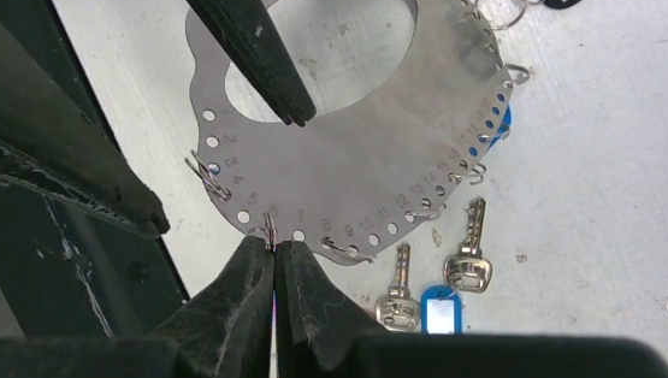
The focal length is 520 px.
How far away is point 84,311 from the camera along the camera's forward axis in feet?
1.115

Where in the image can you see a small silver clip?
(269,231)

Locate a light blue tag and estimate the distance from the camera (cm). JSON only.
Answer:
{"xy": [441, 308], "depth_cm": 29.6}

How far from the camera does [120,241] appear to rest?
0.323 metres

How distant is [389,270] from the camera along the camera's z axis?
0.299 metres

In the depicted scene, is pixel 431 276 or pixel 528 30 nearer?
pixel 528 30

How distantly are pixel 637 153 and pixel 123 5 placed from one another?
0.919 ft

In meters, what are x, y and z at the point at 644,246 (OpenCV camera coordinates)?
(0.154, 0.028, 0.275)

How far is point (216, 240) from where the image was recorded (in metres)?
0.313

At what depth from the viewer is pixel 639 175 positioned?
267 mm

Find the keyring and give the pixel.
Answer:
(380, 161)

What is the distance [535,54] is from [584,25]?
0.079 feet

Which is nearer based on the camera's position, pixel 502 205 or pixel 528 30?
pixel 528 30

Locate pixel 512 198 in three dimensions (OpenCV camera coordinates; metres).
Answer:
(0.091, 0.005, 0.279)

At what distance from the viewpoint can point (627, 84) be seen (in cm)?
25.8

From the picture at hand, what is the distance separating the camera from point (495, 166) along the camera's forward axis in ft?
0.907

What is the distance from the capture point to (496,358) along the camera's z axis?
0.034 meters

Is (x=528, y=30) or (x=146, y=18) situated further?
(x=146, y=18)

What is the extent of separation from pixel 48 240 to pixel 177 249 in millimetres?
93

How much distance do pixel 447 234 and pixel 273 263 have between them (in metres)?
0.178
